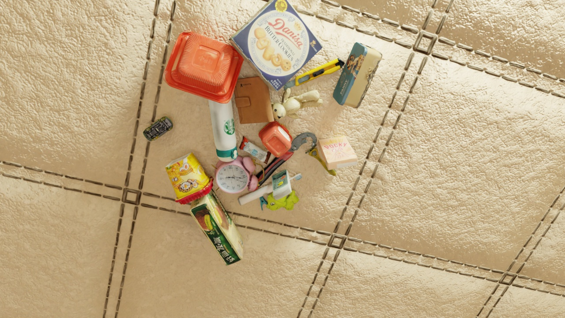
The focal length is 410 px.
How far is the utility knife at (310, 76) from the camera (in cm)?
115.3
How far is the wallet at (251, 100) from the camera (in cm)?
114.6
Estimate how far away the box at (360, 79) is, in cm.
112.8
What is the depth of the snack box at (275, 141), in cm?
119.6
